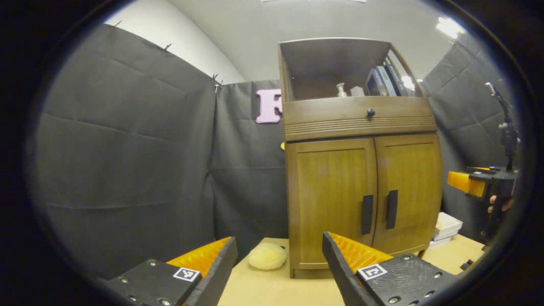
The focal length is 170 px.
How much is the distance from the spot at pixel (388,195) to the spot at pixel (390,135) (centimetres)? 20 cm.
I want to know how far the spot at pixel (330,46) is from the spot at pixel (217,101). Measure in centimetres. 82 cm.
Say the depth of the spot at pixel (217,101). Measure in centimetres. 105 cm.
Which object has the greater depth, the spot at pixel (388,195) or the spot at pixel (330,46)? The spot at pixel (330,46).
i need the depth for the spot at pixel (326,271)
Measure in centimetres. 40 cm.
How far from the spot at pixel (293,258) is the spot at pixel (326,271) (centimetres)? 15 cm.
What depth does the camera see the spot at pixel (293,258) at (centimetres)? 41 cm.
